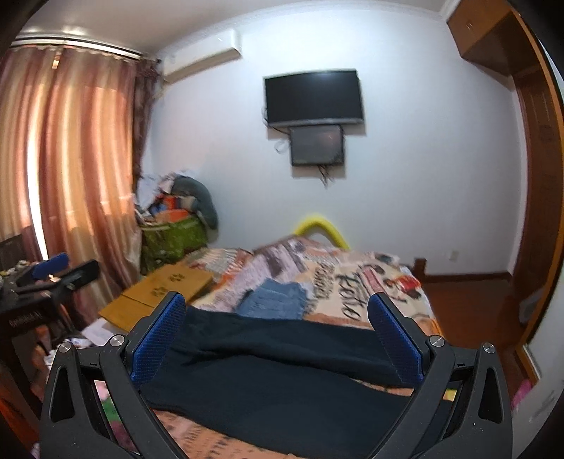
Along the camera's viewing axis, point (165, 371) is 37 centimetres out.
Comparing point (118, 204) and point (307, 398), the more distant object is point (118, 204).
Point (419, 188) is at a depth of 136 centimetres.
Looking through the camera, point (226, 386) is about 31 centimetres away.
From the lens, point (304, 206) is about 167 centimetres away.
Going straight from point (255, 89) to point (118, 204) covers 148 centimetres.
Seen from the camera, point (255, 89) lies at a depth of 148 centimetres.
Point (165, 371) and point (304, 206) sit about 147 centimetres from each other.
